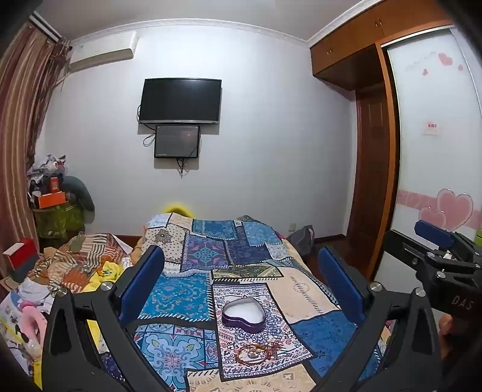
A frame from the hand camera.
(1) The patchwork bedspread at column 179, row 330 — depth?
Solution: 303 mm
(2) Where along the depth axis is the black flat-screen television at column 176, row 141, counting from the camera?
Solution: 1475 mm
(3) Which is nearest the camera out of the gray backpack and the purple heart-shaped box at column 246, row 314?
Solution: the purple heart-shaped box
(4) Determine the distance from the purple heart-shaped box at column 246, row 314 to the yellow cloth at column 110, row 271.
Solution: 598 mm
